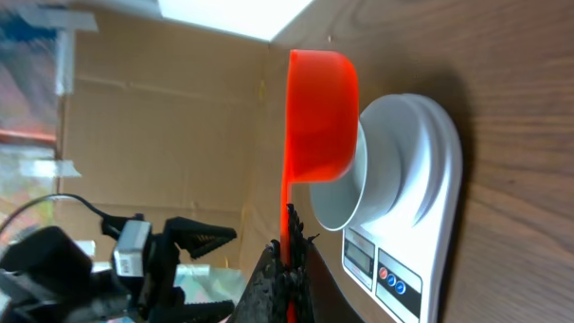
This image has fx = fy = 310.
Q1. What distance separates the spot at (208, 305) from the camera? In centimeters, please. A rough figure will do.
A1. 31 cm

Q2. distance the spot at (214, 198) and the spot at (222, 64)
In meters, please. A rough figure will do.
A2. 0.46 m

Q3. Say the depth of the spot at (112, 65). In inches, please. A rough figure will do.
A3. 37 in

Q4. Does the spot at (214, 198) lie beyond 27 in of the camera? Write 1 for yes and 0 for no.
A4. 1

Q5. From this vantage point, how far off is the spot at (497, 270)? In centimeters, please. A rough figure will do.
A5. 23 cm

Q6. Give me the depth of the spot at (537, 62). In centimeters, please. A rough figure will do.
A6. 22 cm

